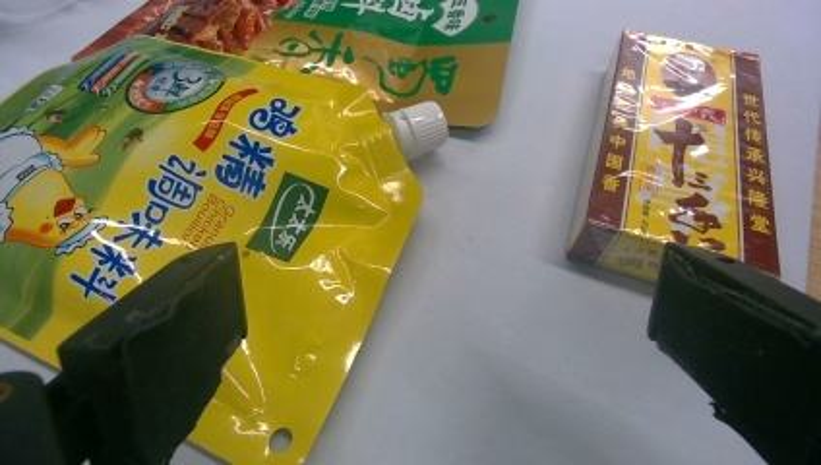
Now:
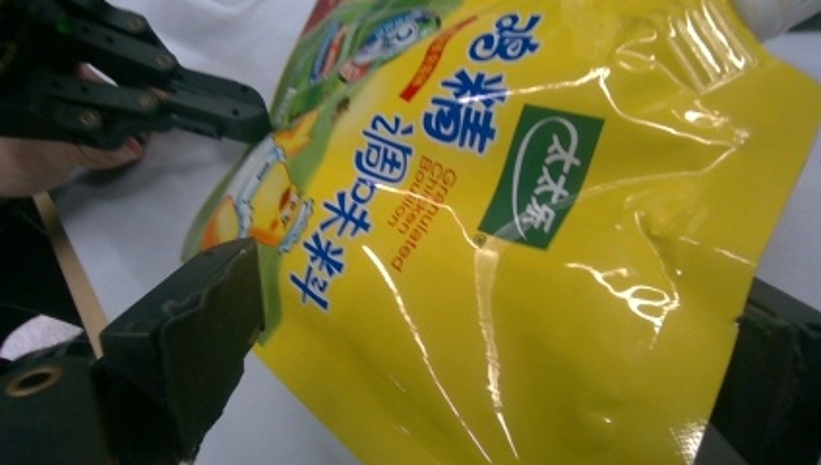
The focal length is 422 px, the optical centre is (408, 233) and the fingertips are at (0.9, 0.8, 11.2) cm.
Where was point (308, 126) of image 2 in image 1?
[94, 144]
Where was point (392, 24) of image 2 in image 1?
[182, 64]
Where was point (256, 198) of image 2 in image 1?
[16, 199]
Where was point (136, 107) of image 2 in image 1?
out of view
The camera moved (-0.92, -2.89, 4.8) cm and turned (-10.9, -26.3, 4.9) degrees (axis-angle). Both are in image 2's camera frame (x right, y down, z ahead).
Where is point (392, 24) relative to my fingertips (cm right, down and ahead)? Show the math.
Same point in image 1: (182, 64)
Lens distortion: small, but the parallax is too slight for a reliable depth
Depth by eye ~ 14.1 cm
Right of the camera = (x - centre x) * depth / focal length = (392 - 408) * 14.1 / 422 = -0.5 cm
Down from the camera = (y - centre y) * depth / focal length = (24 - 233) * 14.1 / 422 = -7.0 cm
From the fingertips = (right, down, depth) - fingertips = (-0.5, -7.0, 14.1) - (0.9, 0.8, 11.2) = (-1.4, -7.8, 2.9) cm
Would closing now pinch that exact spot? no
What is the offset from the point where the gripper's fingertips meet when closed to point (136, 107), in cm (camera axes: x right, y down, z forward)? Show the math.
Same point in image 1: out of view, so can't triangulate
Depth by eye ~ 17.3 cm
Right of the camera ~ -11.3 cm
Down from the camera ~ -5.2 cm
From the fingertips = (right, down, depth) - fingertips = (-11.3, -5.2, 17.3) - (0.9, 0.8, 11.2) = (-12.2, -6.0, 6.1) cm
Would closing now pinch that exact spot? no
